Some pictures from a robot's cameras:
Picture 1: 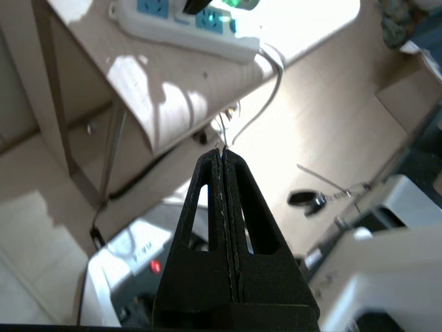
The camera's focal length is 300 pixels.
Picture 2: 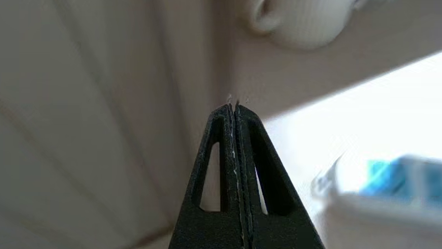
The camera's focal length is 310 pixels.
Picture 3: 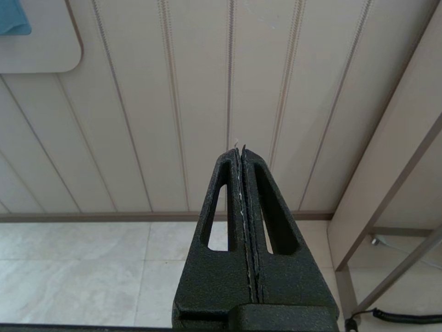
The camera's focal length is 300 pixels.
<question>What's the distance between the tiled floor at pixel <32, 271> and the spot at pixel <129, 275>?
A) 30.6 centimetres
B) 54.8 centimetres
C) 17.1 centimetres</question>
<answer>A</answer>
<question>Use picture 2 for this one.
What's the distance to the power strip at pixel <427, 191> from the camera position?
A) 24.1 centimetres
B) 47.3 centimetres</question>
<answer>A</answer>
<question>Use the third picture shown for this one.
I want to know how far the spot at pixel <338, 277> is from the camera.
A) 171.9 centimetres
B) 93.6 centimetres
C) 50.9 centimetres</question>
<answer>B</answer>
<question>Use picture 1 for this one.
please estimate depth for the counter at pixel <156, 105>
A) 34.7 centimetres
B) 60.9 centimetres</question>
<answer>A</answer>
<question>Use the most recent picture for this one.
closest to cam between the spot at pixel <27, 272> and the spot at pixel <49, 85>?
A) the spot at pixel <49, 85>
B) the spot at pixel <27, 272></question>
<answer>A</answer>
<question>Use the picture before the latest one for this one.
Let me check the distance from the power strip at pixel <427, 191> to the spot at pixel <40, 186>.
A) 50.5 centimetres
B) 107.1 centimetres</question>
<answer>A</answer>
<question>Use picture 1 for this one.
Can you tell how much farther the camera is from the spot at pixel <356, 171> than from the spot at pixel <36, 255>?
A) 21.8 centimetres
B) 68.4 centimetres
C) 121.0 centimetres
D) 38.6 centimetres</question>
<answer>B</answer>
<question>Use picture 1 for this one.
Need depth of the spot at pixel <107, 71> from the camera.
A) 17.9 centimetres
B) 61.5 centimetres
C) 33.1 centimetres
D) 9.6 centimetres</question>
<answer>C</answer>
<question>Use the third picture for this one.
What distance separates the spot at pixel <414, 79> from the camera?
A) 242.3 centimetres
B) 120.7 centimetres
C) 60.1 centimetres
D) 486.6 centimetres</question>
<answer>C</answer>
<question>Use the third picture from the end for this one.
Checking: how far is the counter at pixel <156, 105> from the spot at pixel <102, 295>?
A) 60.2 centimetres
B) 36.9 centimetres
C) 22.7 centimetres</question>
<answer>A</answer>
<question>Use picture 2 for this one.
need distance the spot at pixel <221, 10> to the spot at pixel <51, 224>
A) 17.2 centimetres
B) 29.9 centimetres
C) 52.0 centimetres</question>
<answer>C</answer>
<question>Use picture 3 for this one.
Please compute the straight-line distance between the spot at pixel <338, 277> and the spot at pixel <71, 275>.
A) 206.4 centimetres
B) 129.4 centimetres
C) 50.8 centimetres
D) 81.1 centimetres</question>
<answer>D</answer>
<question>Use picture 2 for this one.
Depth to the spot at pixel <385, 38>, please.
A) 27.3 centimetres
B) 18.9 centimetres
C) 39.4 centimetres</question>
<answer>C</answer>
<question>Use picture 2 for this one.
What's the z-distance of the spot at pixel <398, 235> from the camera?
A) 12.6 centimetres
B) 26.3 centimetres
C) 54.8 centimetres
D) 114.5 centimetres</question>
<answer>B</answer>
